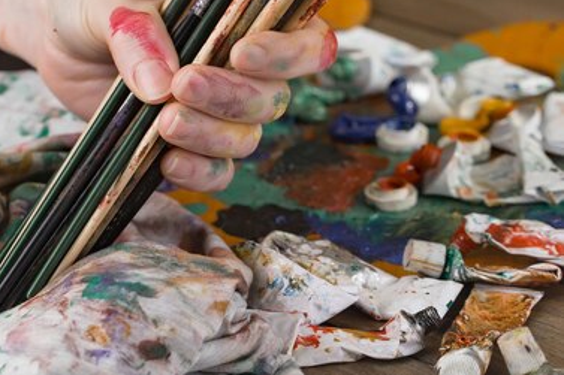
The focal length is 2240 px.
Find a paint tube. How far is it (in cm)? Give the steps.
Position in the image: (362, 278)
Edge pixels: (262, 241), (446, 308)
Span in the image = sqrt((446 - 262)^2 + (308 - 241)^2) = 196 px
Real span ≈ 8.3 cm
Depth = focal length * real span / span in the image = 2240 * 8.3 / 196 = 94.9 cm
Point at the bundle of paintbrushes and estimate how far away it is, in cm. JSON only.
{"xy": [205, 24], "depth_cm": 92.5}
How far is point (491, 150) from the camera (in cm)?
106.8
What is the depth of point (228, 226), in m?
1.009
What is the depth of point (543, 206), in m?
1.008
